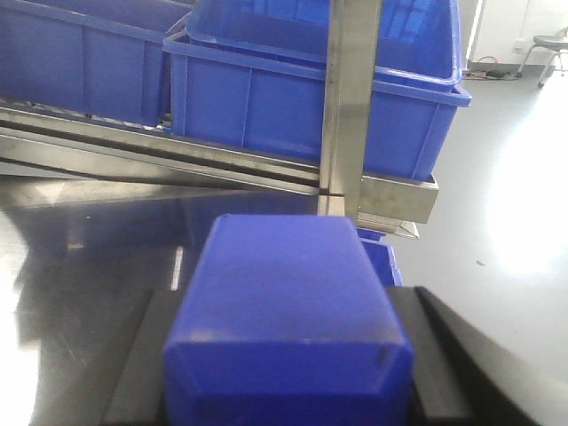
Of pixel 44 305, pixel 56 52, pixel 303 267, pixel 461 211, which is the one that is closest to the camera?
pixel 303 267

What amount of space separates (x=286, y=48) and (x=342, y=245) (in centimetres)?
86.2

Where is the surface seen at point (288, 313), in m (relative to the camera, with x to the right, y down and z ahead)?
(0.001, 0.020, 0.078)

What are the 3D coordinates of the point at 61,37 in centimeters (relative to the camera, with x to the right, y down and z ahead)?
(-36.1, -26.4, 72.1)

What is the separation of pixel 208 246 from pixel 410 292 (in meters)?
0.050

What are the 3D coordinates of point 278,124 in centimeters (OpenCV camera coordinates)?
(-0.8, -12.1, 71.0)

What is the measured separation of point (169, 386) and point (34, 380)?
36.9 centimetres

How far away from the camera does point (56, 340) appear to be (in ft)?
1.326

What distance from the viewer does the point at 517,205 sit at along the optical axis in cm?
221.0

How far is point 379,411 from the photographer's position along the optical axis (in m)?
0.071

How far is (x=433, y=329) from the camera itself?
9.4 centimetres

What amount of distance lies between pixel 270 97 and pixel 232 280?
62.7cm

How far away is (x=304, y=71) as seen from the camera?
0.657 metres

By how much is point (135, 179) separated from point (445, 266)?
4.658 ft

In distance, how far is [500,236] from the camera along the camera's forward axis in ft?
6.451

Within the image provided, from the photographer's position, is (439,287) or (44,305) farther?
(439,287)

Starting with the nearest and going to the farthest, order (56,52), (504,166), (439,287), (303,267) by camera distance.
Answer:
(303,267), (56,52), (439,287), (504,166)

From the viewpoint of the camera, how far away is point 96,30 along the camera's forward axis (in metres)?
0.715

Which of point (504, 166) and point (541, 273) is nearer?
point (541, 273)

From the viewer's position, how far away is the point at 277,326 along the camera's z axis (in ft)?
0.242

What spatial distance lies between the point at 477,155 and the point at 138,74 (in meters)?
2.494

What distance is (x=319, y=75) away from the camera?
65.5cm

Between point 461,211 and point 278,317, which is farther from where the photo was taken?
point 461,211
